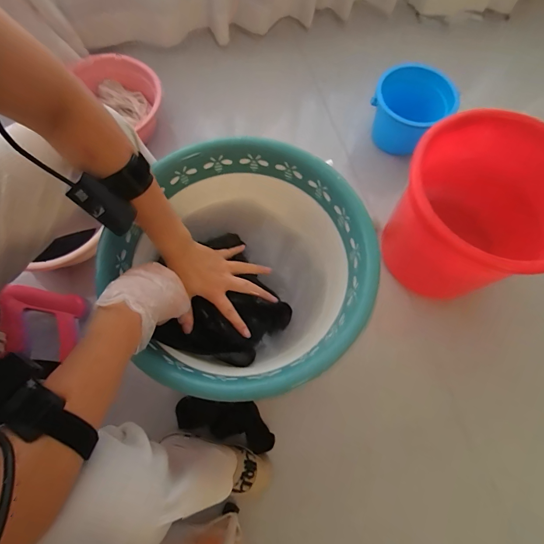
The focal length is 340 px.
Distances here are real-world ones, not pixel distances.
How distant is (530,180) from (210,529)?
894mm

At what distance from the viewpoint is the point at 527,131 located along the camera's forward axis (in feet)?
2.251

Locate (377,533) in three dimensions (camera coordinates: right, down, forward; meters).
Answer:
(0.234, 0.591, 0.771)

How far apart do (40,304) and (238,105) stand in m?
0.844

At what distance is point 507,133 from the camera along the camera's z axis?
2.306 feet

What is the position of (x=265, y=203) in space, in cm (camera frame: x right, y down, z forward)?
(-1.4, -12.5, 63.2)

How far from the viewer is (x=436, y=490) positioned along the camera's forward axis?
0.847 m

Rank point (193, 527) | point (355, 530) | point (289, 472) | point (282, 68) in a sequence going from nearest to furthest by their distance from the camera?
point (193, 527) < point (355, 530) < point (289, 472) < point (282, 68)

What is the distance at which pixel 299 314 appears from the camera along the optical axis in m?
0.567

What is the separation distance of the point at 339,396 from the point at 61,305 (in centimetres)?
77.1

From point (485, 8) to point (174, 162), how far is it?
133.8cm

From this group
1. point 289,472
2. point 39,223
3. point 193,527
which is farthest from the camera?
point 289,472

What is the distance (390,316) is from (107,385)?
3.331 feet

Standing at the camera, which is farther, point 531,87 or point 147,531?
point 531,87

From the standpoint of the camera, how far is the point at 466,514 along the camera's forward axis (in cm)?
80.7

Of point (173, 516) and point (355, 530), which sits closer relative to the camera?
point (173, 516)

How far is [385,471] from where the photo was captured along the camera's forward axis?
88.0cm

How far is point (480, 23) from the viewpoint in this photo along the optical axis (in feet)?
4.058

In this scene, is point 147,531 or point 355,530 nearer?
point 147,531

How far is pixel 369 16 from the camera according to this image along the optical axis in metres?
1.215

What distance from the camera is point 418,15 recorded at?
1220mm

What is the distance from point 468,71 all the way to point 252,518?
5.142 feet

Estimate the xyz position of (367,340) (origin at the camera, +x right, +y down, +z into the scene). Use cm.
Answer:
(30.5, 22.2, 111.3)
